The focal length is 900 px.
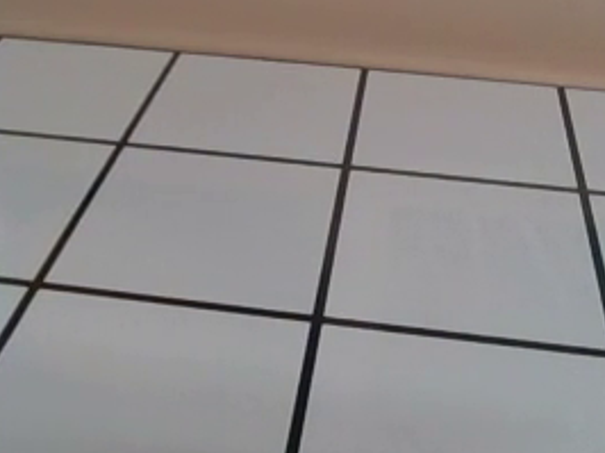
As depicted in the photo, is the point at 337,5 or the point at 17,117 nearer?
the point at 17,117

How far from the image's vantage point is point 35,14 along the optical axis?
1.707 feet

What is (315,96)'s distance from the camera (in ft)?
1.448

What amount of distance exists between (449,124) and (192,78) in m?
0.131

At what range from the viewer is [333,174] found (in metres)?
0.382

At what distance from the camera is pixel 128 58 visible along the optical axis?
470mm

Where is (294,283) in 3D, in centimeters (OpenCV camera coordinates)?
(-0.3, 2.0, 32.2)

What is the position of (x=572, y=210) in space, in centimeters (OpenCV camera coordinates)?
(11.0, -0.7, 36.7)

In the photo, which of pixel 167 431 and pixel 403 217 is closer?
pixel 167 431

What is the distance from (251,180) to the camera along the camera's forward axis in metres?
0.377

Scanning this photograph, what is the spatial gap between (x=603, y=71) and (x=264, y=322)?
278mm

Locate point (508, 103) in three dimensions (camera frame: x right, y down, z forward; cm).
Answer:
(10.1, -6.0, 44.1)

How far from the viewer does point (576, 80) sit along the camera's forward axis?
1.607ft

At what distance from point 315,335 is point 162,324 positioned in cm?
5.1

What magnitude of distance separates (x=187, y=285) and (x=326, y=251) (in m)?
0.054

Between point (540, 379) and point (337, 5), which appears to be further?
point (337, 5)

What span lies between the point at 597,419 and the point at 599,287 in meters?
0.066

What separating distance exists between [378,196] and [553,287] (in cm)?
8.2

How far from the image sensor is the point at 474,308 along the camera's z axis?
0.314 metres

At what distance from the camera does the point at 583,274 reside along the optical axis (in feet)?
1.086

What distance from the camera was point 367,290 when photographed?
12.57 inches

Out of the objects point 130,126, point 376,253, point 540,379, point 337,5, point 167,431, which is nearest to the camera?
point 167,431

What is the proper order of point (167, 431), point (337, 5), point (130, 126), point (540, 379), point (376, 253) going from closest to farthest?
1. point (167, 431)
2. point (540, 379)
3. point (376, 253)
4. point (130, 126)
5. point (337, 5)
